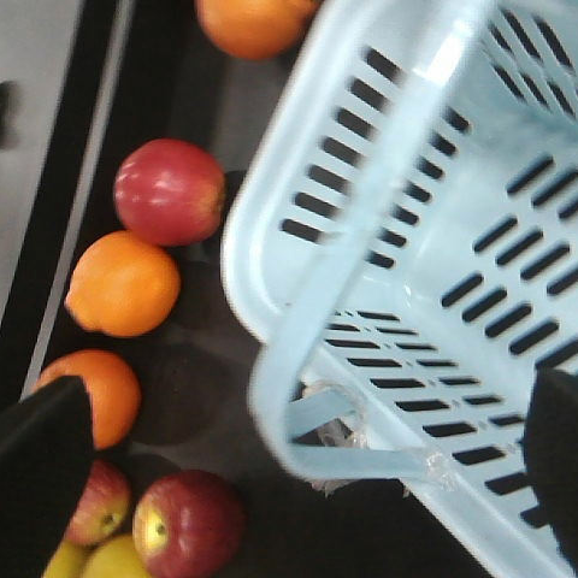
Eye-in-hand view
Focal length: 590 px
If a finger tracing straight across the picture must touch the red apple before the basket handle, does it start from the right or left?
Left
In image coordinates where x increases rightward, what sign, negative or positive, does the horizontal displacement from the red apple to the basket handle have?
Positive
